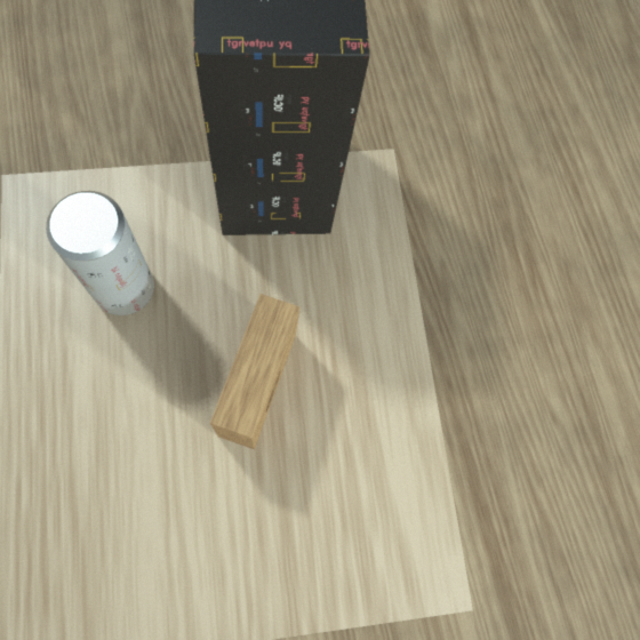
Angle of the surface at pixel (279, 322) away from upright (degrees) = 90
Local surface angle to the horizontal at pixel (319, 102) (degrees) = 90
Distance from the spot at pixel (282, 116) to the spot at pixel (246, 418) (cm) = 21.1
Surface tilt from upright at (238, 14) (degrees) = 90
